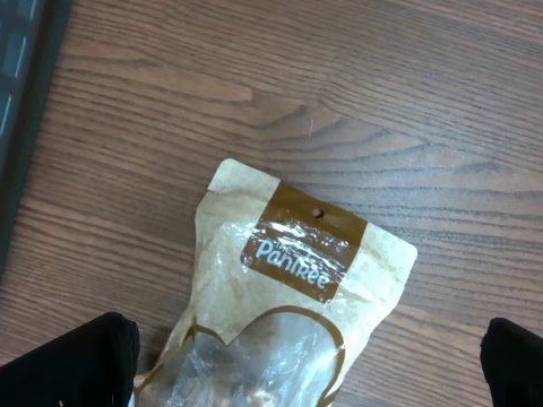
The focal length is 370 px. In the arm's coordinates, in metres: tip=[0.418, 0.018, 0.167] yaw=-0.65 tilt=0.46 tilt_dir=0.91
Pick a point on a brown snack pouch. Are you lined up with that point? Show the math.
Brown snack pouch: pixel (302, 271)
Spot straight below the gripper: (303, 255)
Offset right in the image ≈ 0.000 m
Offset up in the image ≈ -0.011 m
Image right, in the arm's axes = (cos(yaw), sin(yaw)) = (cos(-0.65), sin(-0.65)) = (0.796, -0.605)
Image up, in the arm's axes = (-sin(yaw), cos(yaw)) = (0.605, 0.796)
Move = offset right * image right + offset up * image up = 0.000 * (0.796, -0.605) + (-0.011) * (0.605, 0.796) = (-0.007, -0.009) m
Target = tip + move = (0.418, 0.018) + (-0.007, -0.009) = (0.411, 0.009) m
Length of the move = sqrt((-0.007)^2 + (-0.009)^2) = 0.011 m
Lined up (within 0.02 m)? 0.011 < 0.02, so yes
